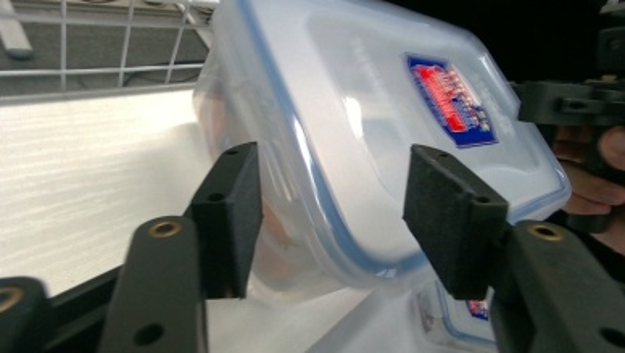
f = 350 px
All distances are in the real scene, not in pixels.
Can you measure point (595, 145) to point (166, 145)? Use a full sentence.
The vector from point (595, 145) to point (166, 145) has a length of 16.2 inches.
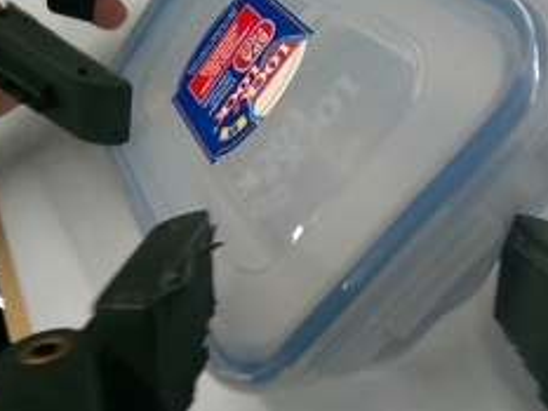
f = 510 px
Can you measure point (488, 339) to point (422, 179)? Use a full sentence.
The vector from point (488, 339) to point (422, 179) has a length of 2.5 inches.
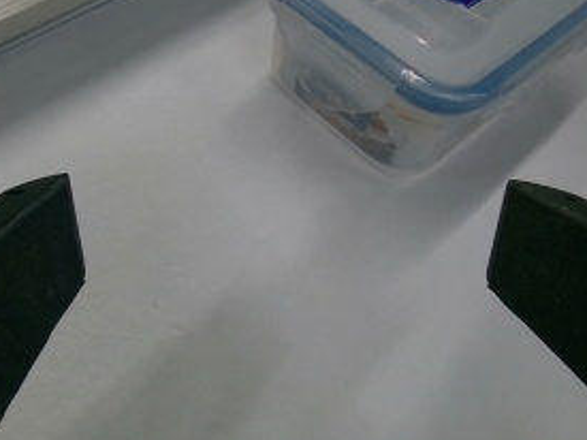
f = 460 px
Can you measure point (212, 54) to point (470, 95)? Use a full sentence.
The vector from point (212, 54) to point (470, 95) has a length of 4.6 inches.
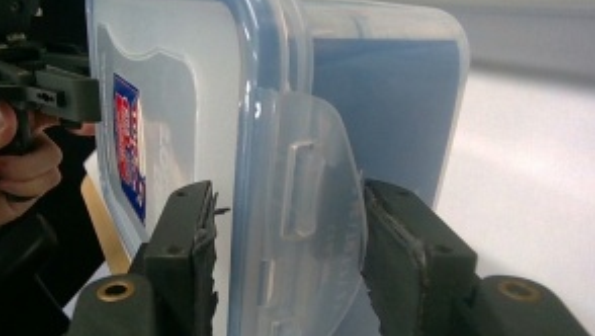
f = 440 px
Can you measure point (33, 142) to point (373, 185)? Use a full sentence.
The vector from point (33, 142) to point (373, 185) has a length of 10.7 inches.
